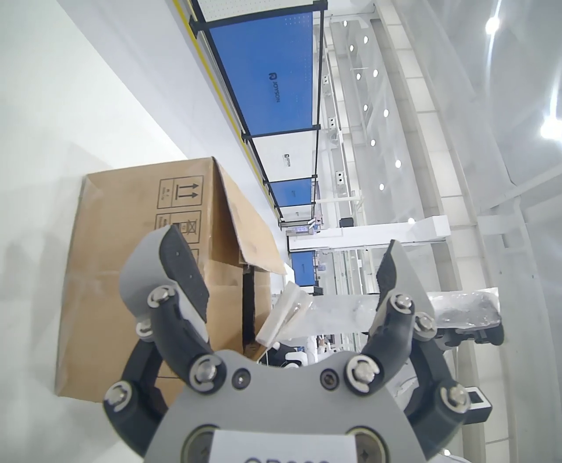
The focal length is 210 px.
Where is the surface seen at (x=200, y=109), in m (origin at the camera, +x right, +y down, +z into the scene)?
(-0.799, -1.141, 1.906)

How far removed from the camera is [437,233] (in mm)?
6628

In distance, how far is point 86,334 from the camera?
18.2 centimetres

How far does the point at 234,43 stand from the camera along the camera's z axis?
1.937 m

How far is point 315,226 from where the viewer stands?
8.015 m

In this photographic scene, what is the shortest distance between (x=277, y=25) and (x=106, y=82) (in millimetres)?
2287

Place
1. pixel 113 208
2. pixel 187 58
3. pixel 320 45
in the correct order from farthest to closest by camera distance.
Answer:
pixel 320 45
pixel 187 58
pixel 113 208

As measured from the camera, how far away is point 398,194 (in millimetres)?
8112

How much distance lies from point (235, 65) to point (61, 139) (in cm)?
258.6

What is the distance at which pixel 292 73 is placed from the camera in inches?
90.28

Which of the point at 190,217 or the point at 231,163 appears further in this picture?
the point at 231,163

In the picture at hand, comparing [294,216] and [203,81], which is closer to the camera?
[203,81]

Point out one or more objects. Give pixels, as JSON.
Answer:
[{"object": "bag", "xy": [307, 311]}]

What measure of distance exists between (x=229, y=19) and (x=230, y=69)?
48.5 cm

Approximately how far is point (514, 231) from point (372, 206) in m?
4.760

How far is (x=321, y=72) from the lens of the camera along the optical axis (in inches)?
90.16

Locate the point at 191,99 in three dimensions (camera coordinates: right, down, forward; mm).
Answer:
(-817, -1139, 1748)

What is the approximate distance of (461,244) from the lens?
19.476 feet
